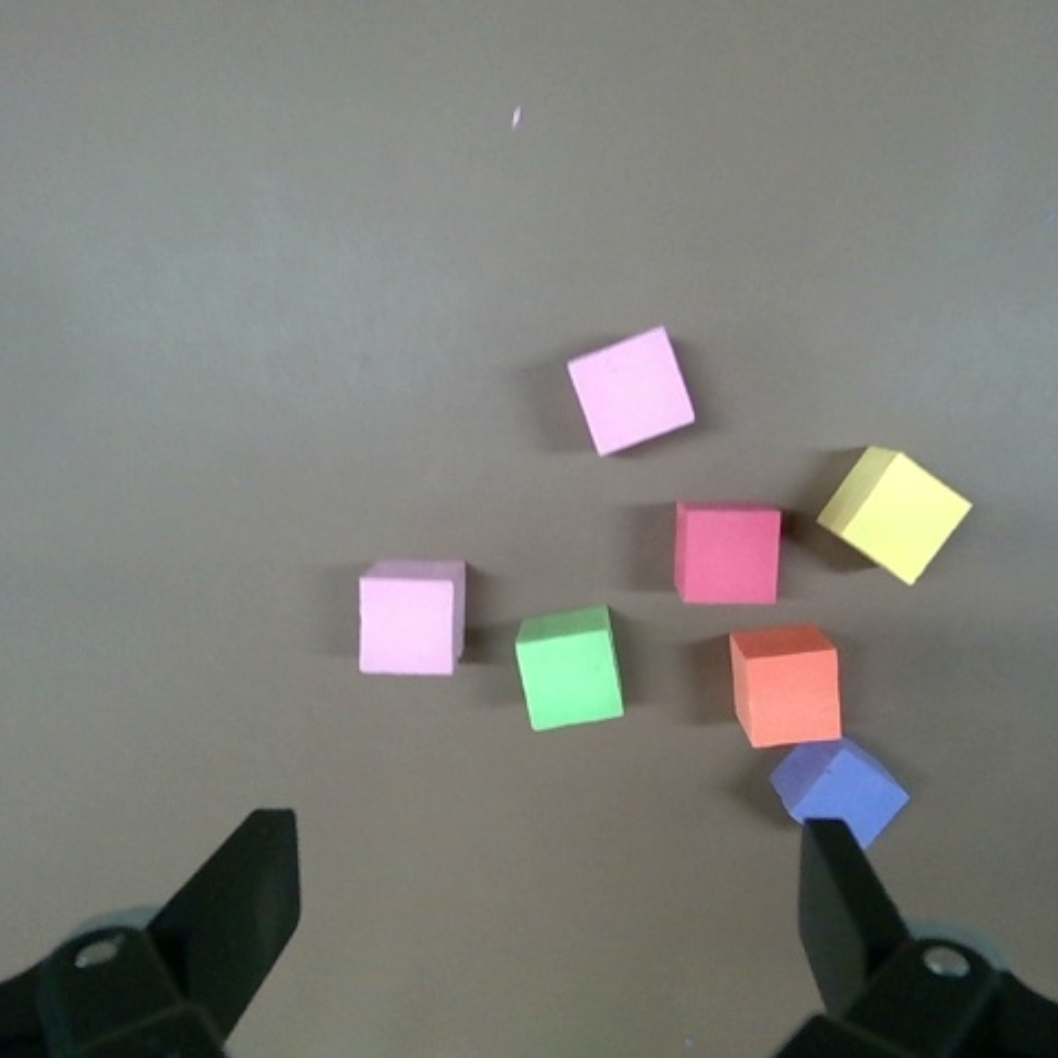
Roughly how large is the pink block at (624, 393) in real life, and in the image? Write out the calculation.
Real size ≈ 6.3 cm
Edge pixels: (582, 409), (679, 375)
Apparent size = √((679 − 582)² + (409 − 375)²) = 103 px
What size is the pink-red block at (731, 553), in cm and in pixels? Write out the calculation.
Real size ≈ 6.6 cm
Edge pixels: (675, 553), (779, 553)
Apparent size = 779 − 675 = 104 px
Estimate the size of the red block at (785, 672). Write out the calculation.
Real size ≈ 7.7 cm
Edge pixels: (781, 629), (792, 743)
Apparent size = √((792 − 781)² + (743 − 629)²) = 115 px
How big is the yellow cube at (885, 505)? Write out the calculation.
Real size ≈ 7.5 cm
Edge pixels: (847, 478), (940, 546)
Apparent size = √((940 − 847)² + (546 − 478)²) = 115 px
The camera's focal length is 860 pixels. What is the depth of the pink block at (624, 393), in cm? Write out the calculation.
Distance from the camera = focal length × real size / apparent size = 860 × 6.3 / 103 = 52.6 cm
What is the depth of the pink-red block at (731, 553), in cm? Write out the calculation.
Distance from the camera = focal length × real size / apparent size = 860 × 6.6 / 104 = 54.6 cm
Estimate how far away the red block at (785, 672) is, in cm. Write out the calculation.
Distance from the camera = focal length × real size / apparent size = 860 × 7.7 / 115 = 57.6 cm
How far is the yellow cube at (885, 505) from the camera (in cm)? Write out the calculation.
Distance from the camera = focal length × real size / apparent size = 860 × 7.5 / 115 = 56.1 cm
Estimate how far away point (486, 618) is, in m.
0.60
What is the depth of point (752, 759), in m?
0.63
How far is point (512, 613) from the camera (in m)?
0.60
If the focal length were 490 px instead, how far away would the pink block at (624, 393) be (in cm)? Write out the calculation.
Distance from the camera = focal length × real size / apparent size = 490 × 6.3 / 103 = 30.0 cm
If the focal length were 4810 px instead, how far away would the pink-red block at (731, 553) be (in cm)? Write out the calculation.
Distance from the camera = focal length × real size / apparent size = 4810 × 6.6 / 104 = 305.2 cm
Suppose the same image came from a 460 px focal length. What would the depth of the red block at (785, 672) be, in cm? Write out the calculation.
Distance from the camera = focal length × real size / apparent size = 460 × 7.7 / 115 = 30.8 cm
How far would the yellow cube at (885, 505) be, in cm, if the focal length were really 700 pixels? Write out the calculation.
Distance from the camera = focal length × real size / apparent size = 700 × 7.5 / 115 = 45.7 cm
